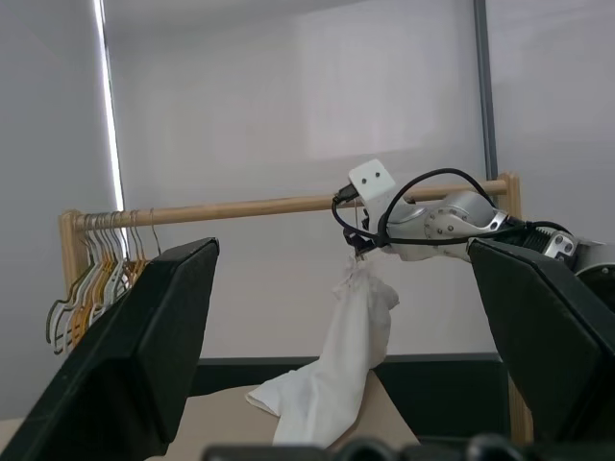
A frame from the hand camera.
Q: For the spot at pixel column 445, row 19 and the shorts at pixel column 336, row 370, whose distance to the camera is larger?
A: The spot at pixel column 445, row 19.
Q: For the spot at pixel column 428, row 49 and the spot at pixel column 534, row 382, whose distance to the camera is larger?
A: The spot at pixel column 428, row 49.
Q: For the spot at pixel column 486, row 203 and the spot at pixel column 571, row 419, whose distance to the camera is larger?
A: The spot at pixel column 486, row 203.
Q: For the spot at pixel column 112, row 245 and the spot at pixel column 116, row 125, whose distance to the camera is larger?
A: The spot at pixel column 116, row 125.
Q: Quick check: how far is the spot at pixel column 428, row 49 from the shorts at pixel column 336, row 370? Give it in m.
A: Approx. 0.834 m.
